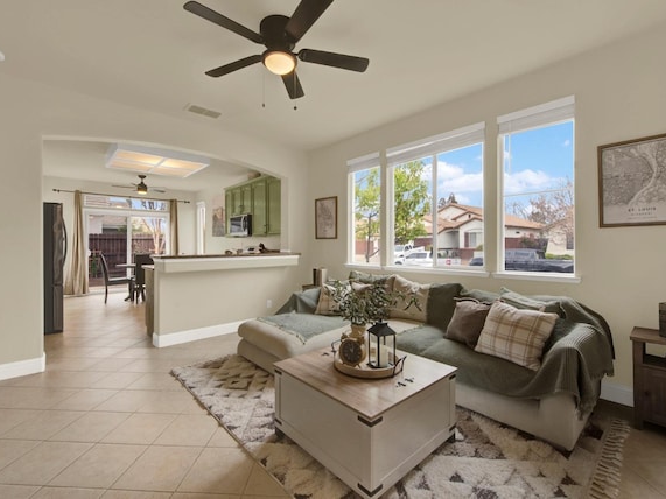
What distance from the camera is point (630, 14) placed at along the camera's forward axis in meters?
2.28

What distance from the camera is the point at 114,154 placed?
4.41m

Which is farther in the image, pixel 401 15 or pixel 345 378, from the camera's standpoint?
pixel 401 15

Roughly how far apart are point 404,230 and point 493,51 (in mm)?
2079

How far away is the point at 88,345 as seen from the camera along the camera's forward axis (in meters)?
3.78

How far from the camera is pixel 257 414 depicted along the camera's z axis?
2302mm

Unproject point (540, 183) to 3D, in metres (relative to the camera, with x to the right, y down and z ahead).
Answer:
(1.96, -0.63, 3.07)

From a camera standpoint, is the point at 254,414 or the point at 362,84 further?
the point at 362,84

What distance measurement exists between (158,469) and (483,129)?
3.91 meters

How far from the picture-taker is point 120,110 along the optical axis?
11.3 feet

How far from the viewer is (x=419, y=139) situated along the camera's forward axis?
12.7ft

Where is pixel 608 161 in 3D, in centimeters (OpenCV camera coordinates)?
(221, -71, 264)

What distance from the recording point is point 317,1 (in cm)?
167

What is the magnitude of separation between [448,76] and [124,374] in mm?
4192

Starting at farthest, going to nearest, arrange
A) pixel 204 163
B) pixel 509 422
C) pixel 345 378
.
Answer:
pixel 204 163 > pixel 509 422 > pixel 345 378

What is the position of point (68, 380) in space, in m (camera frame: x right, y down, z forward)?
(-2.44, 1.21, 2.82)

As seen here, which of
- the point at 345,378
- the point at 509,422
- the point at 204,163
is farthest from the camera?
the point at 204,163

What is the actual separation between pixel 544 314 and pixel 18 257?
4.60 metres

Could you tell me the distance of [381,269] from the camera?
169 inches

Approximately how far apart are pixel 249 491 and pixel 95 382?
2.09 m

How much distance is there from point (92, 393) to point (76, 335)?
221 centimetres

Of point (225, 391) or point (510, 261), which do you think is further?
point (510, 261)

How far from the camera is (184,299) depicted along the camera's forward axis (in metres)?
3.95
